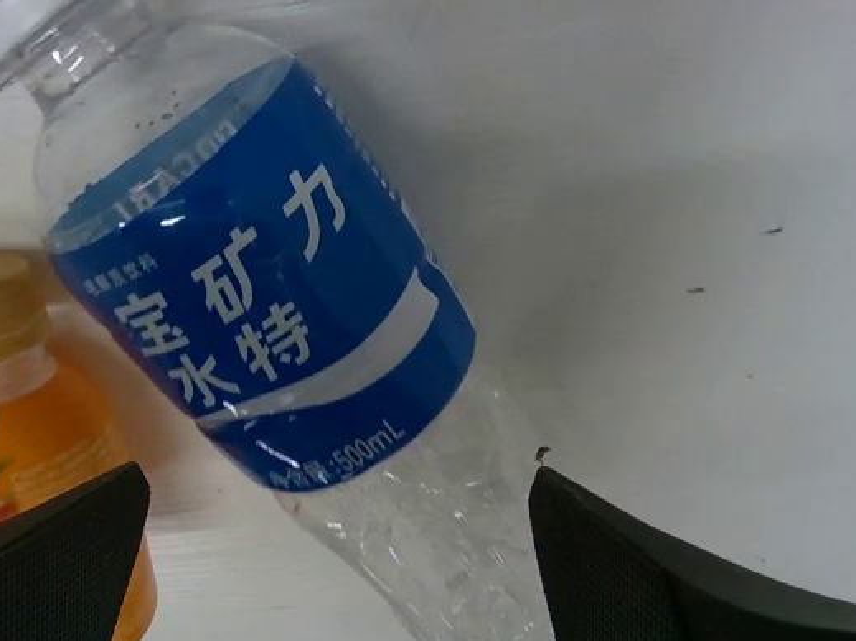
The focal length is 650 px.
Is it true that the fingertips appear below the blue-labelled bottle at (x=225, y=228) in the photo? Yes.
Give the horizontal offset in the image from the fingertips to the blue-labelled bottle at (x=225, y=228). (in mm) Left: 15 mm.
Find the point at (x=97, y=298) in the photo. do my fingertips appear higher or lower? Lower.
